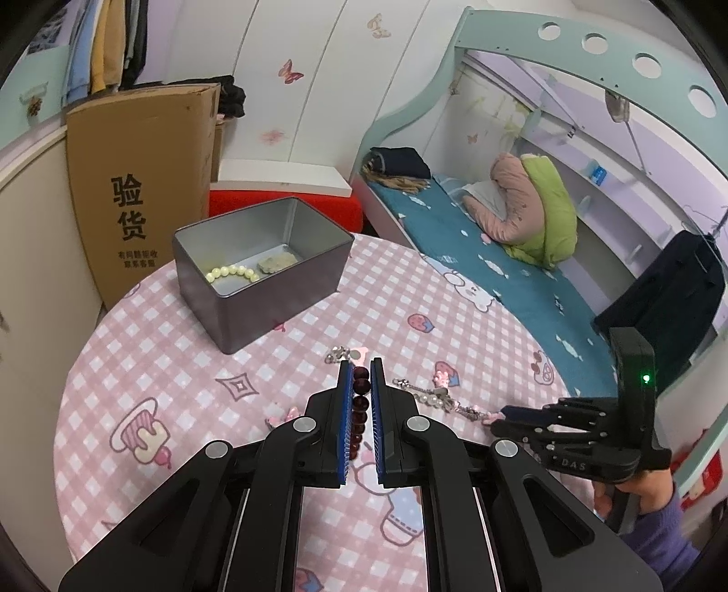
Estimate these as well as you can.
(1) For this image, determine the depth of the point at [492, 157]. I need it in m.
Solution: About 1.726 metres.
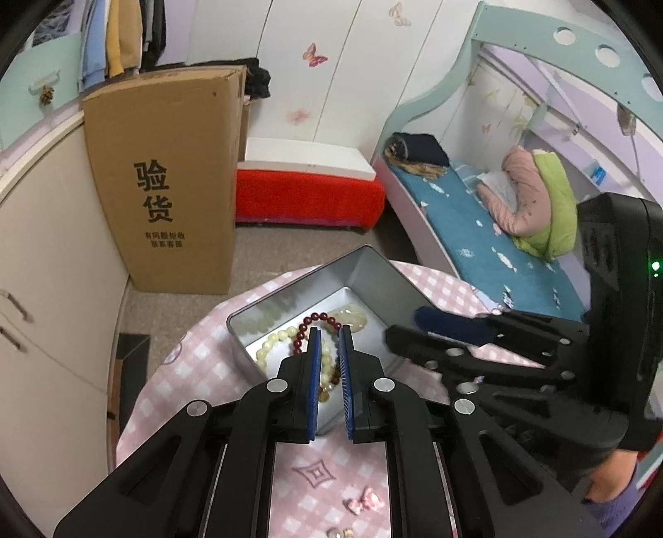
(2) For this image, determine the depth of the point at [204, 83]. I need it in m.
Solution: About 0.405 metres.
